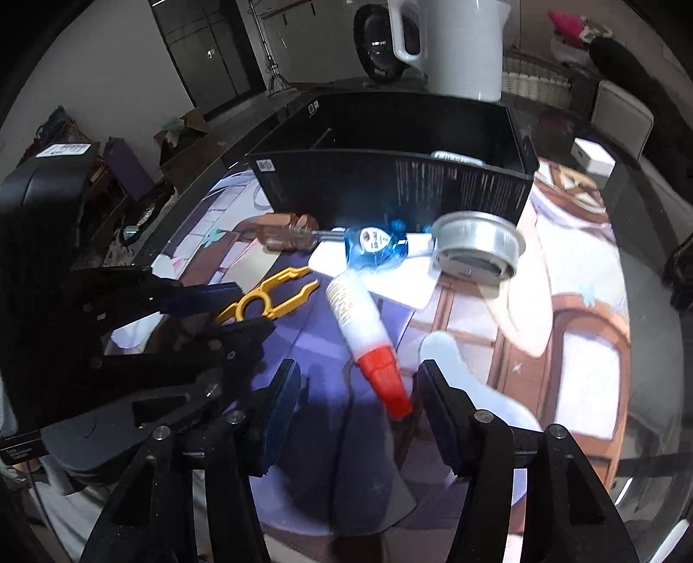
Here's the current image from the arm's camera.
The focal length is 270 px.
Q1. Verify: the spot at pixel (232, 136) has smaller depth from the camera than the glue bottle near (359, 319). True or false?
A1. False.

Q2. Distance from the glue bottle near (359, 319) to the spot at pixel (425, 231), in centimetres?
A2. Approximately 7.5 cm.

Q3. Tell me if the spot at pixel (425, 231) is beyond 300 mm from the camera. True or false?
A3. False.

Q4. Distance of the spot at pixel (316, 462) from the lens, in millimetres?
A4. Approximately 123 mm.

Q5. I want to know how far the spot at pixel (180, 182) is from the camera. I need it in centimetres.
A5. Approximately 111.0 cm.

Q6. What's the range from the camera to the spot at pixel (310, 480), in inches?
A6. Approximately 4.6 in.

